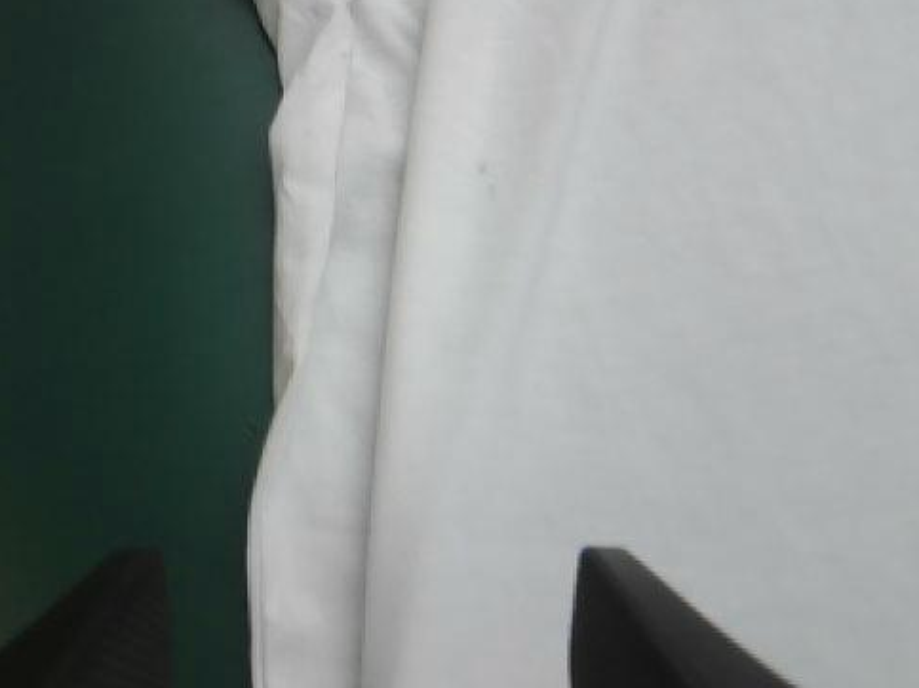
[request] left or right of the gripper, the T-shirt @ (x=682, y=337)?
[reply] I'm going with right.
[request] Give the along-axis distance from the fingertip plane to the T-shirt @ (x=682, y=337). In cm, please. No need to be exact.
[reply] 16 centimeters in the pointing direction.
